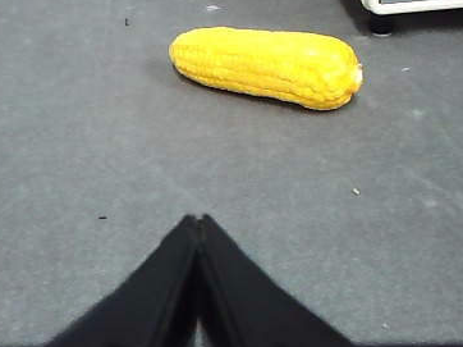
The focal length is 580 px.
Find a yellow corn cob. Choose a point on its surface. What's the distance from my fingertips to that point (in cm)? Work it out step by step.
Where the fingertips would meet: at (201, 257), depth ≈ 12.3 cm
Yellow corn cob: at (266, 64), depth ≈ 35.7 cm
Forward = object depth - fingertip depth = 35.7 - 12.3 = 23.4 cm
Right of the fingertips ≈ 4.2 cm
Down from the fingertips ≈ -6.2 cm
Distance = sqrt(forward^2 + right^2 + down^2) = sqrt(23.4^2 + 4.2^2 + (-6.2)^2) = 24.6 cm
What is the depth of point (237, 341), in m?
0.080
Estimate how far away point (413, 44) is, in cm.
42.5
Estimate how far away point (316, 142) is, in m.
0.338
